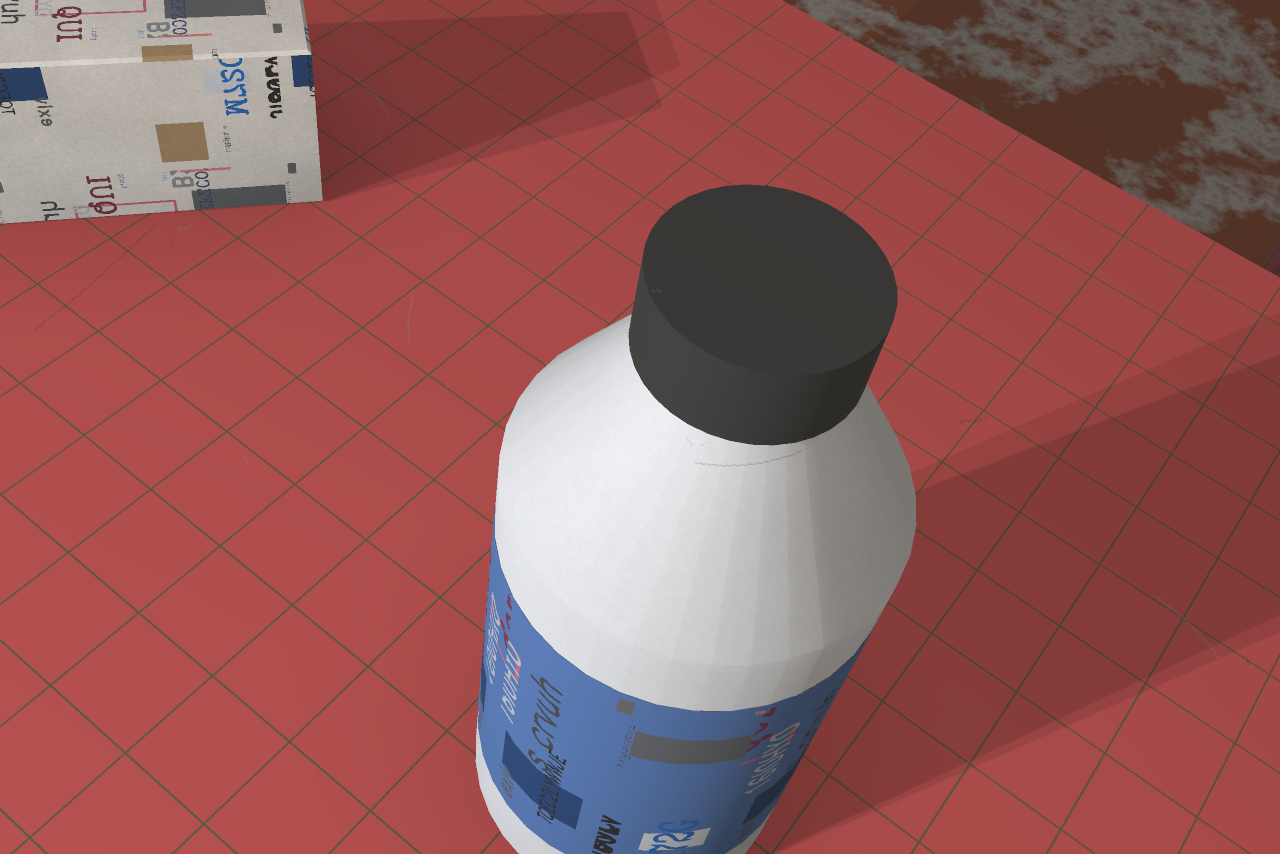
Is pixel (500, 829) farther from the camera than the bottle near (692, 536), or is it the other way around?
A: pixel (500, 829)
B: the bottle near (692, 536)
A
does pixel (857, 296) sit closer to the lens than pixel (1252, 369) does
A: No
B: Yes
B
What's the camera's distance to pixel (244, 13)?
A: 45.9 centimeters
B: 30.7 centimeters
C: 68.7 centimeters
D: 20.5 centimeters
B
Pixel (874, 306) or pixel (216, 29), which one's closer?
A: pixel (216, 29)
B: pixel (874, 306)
B
